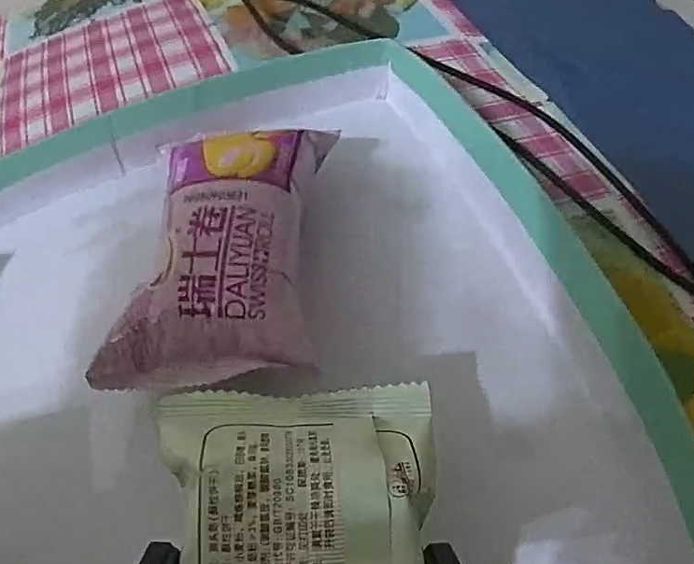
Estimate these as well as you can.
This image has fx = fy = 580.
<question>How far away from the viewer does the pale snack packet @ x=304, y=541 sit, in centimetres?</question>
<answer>10.1 cm</answer>
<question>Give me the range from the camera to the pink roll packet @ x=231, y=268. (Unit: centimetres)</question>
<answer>14.7 cm</answer>
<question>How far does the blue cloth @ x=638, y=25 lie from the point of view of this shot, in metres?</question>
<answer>0.321 m</answer>
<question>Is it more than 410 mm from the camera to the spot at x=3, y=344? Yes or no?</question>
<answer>No</answer>
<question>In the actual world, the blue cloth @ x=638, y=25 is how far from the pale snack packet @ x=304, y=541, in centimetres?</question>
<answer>37.5 cm</answer>
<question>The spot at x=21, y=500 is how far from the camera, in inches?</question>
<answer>5.7 in</answer>
